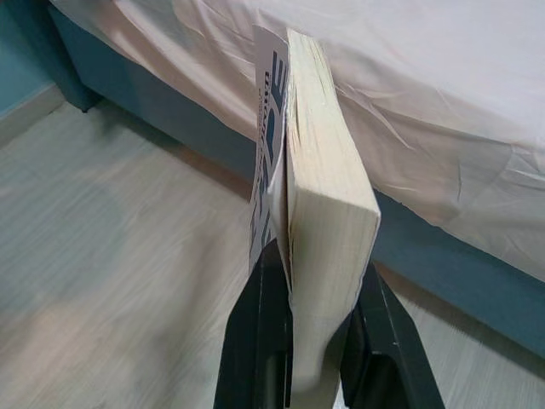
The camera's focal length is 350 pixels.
**Is the book at (x=317, y=180) out past 10 cm from the camera? Write 1 for yes and 0 for no.**
0

**Find the distance between the point at (x=117, y=208) and the camera.**
The point at (x=117, y=208) sits about 79.2 cm away.

**camera distance: the point at (x=511, y=130) less than the point at (x=182, y=394)? Write 1 for yes and 0 for no.**
1

**Estimate the camera's range to the point at (x=100, y=101).**
It's roughly 93.5 cm from the lens.

